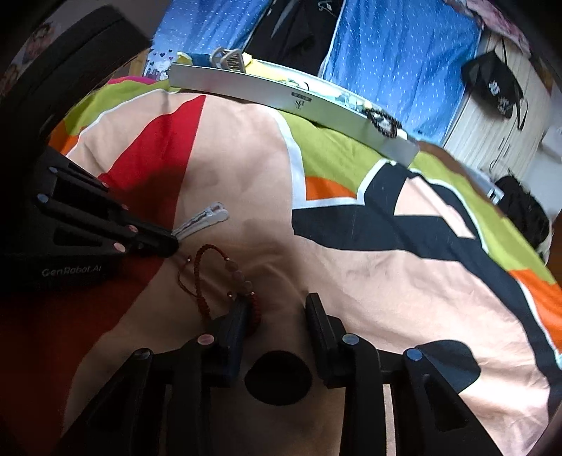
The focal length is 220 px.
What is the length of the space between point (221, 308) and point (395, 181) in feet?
0.66

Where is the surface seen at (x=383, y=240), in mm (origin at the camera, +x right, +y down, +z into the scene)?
(93, -4, 174)

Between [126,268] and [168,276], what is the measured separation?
29mm

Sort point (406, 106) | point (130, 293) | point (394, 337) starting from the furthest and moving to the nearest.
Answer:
point (406, 106) > point (394, 337) > point (130, 293)

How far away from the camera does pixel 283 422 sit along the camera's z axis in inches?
2.55

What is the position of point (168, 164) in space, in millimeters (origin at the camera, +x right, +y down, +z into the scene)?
(-105, -77, 179)

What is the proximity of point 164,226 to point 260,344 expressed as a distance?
0.12m

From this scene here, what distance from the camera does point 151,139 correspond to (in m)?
0.18

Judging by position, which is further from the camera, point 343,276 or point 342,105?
point 342,105

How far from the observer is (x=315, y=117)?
0.22m

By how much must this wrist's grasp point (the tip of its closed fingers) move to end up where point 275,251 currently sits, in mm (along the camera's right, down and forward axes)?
(-3, -31, 19)

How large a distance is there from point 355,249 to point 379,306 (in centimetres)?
5.1

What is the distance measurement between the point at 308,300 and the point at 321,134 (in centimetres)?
19.1

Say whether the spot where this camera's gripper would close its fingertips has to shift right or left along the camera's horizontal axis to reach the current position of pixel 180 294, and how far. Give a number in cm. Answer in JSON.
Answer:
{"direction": "left", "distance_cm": 5.9}

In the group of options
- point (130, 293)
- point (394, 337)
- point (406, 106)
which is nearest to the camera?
point (130, 293)

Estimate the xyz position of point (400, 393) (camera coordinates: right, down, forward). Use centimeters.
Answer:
(4.4, 5.4, 5.4)

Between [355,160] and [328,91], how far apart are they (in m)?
0.29

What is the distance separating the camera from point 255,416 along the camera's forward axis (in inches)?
2.59

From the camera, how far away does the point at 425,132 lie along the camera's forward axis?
701 millimetres

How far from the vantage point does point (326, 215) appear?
0.18 m

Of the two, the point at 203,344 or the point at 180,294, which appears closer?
the point at 203,344

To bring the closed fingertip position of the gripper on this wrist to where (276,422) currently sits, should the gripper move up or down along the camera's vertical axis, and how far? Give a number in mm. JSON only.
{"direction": "down", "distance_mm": 35}

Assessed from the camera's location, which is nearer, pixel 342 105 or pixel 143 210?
pixel 143 210

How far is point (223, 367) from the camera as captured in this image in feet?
0.21

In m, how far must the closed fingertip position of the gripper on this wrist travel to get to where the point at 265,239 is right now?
0.05

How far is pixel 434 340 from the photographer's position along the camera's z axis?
135 millimetres

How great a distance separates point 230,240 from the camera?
0.16 m
